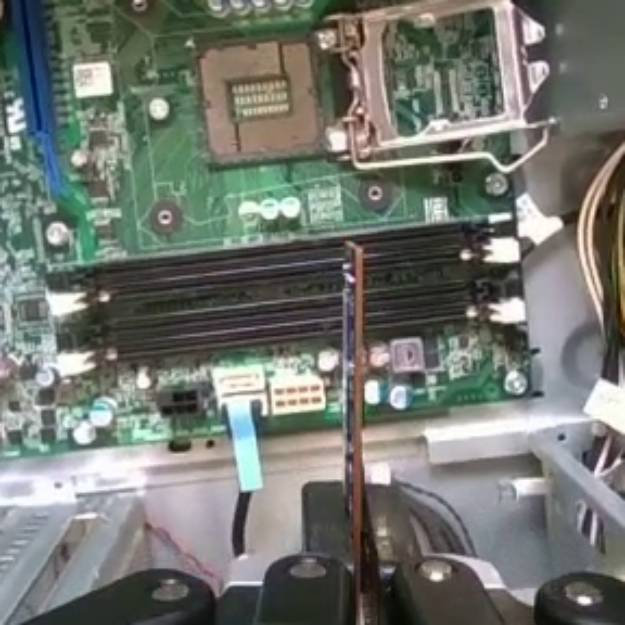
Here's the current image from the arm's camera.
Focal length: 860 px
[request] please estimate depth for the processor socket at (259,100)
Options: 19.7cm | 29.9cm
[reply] 29.9cm
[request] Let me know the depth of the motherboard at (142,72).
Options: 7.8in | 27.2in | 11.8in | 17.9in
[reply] 11.8in
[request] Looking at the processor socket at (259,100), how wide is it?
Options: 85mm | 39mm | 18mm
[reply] 39mm
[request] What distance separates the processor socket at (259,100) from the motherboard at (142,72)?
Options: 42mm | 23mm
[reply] 42mm
